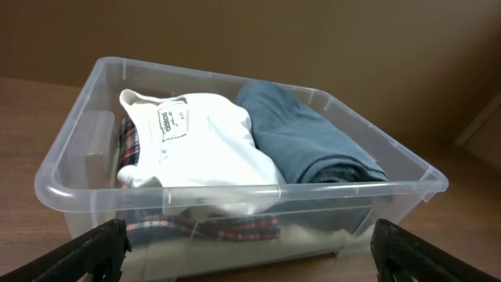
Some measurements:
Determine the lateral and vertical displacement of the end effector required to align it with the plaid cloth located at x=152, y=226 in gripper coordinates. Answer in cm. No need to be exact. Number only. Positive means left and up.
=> (7, -6)
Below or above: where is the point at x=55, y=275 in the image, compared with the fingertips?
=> Below.
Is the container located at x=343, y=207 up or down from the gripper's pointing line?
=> down
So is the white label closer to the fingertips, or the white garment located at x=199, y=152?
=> white garment
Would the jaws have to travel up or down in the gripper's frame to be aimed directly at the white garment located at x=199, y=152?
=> down
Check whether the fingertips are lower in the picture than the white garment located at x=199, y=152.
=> Yes.
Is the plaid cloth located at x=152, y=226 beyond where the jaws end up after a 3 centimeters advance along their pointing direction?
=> Yes.
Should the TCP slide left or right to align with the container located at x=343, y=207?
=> right
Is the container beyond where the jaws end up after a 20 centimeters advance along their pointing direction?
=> No.
